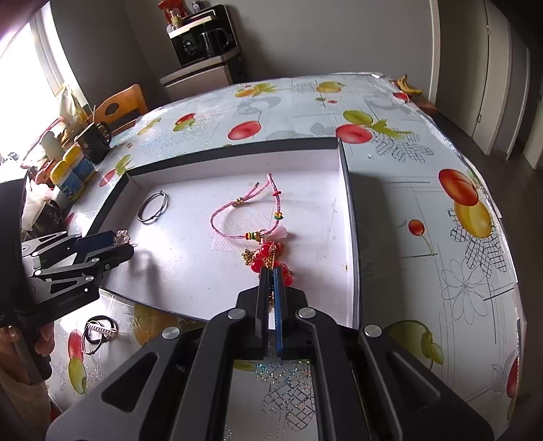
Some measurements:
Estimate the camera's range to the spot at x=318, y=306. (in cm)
14 cm

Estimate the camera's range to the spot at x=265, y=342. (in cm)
7 cm

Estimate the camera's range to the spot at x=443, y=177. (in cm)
18 cm

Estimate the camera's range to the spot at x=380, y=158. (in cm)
21 cm

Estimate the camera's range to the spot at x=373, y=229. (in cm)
16 cm

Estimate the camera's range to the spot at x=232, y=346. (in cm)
7 cm

